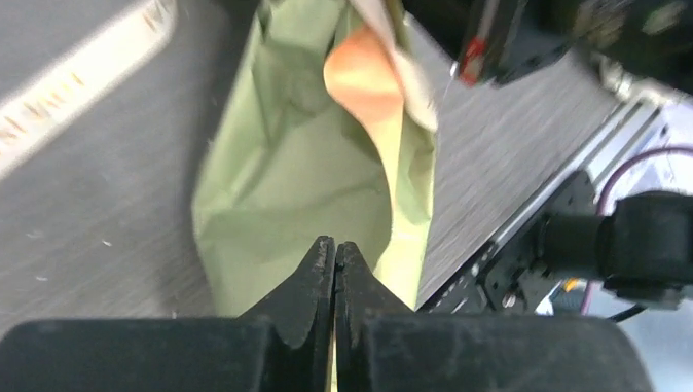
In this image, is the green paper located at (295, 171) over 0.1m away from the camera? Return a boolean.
True
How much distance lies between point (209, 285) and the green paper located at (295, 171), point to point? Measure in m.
0.093m.
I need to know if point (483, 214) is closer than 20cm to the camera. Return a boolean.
False
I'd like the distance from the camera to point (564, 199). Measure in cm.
46.2cm.
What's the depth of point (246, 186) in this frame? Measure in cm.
25.1cm.
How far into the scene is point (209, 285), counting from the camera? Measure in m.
0.272m.
